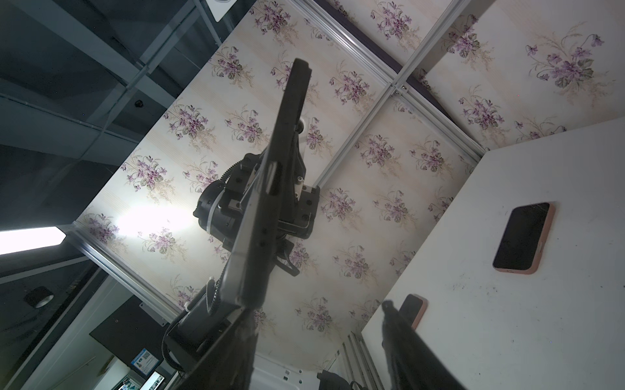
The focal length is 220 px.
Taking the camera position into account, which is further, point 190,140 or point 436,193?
point 436,193

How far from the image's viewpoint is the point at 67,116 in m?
1.88

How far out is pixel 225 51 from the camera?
763 millimetres

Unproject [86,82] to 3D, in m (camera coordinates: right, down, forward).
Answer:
(-2.143, -0.958, 2.036)

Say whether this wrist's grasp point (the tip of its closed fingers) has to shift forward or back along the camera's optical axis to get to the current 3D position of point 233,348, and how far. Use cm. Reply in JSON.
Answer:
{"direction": "back", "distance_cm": 2.4}

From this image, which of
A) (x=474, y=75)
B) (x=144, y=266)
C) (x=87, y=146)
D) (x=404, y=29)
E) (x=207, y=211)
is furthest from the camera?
(x=87, y=146)

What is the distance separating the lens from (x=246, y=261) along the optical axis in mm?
88

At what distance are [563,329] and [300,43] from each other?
92.3 cm

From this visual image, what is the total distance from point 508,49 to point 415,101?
27.4 centimetres

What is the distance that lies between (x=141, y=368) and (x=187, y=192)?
1.818 ft

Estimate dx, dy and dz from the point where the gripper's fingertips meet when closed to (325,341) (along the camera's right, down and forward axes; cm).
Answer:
(3.1, 42.7, 65.5)

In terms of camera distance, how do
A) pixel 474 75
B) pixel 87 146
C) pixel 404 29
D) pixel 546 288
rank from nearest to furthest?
pixel 546 288
pixel 474 75
pixel 404 29
pixel 87 146

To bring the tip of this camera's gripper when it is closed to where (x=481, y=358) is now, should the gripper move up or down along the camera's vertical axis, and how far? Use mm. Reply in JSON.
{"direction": "down", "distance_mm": 210}

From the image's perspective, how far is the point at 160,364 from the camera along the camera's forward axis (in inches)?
29.11

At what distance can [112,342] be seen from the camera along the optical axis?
0.70m

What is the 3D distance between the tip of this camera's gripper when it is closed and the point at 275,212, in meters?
0.05

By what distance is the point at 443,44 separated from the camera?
0.63 m

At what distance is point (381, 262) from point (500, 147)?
52.3cm

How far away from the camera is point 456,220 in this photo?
650mm

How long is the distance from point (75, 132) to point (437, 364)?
2.94 meters

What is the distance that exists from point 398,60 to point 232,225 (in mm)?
786

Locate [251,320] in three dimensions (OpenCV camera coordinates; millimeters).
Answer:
(-26, 47, 86)

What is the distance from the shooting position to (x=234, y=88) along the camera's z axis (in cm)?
76.4

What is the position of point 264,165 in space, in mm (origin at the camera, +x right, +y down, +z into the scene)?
(-26, -13, 109)

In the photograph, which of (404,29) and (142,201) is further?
(142,201)

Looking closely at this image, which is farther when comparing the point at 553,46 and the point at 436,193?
the point at 436,193

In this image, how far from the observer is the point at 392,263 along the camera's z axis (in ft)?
2.54
